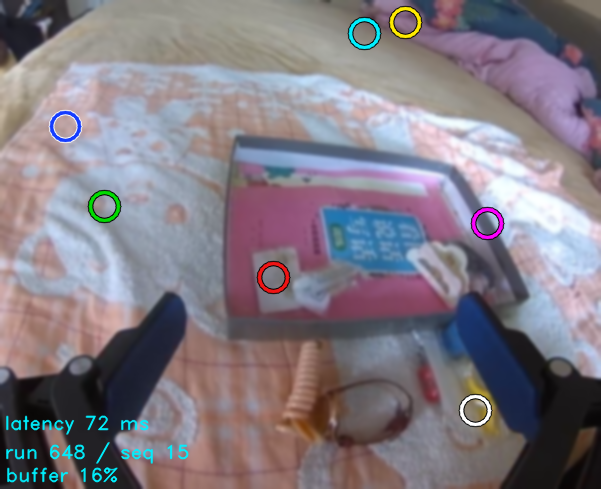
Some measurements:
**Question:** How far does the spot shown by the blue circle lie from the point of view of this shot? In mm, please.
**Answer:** 353

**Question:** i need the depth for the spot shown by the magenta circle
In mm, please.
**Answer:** 363

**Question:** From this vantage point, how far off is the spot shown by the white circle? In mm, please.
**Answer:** 232

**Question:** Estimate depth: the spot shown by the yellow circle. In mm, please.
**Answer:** 1222

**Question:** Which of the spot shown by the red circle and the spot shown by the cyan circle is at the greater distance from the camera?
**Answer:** spot shown by the cyan circle

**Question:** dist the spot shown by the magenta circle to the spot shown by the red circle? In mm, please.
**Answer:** 269

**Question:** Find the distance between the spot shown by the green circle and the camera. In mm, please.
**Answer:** 296

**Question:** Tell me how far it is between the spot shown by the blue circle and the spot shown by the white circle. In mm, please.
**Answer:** 574

